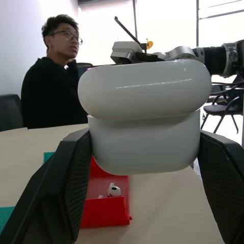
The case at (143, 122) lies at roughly 8.6 cm from the camera.
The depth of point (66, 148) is 7.7 cm.
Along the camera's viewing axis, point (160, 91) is 7.6 cm out.
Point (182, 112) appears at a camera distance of 8.1 cm.
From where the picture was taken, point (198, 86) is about 7.7 cm away.
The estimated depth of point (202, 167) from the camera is 9.1 cm.
